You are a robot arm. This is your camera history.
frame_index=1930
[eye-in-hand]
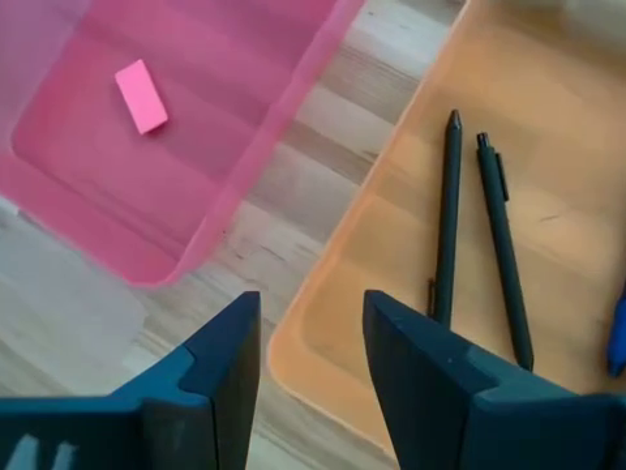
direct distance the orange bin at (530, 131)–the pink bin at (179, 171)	224 mm
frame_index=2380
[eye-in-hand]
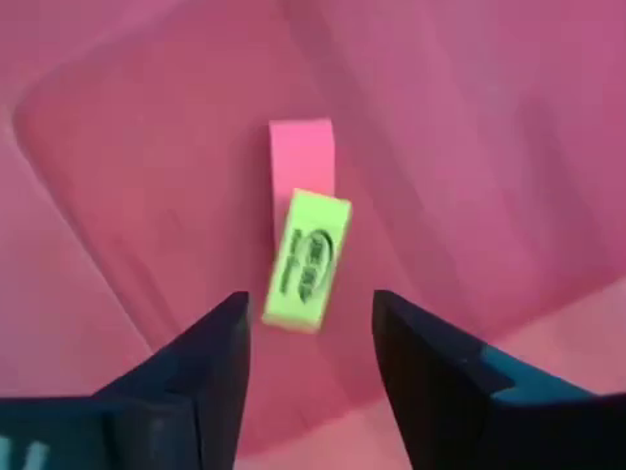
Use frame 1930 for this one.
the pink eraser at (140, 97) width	23 mm
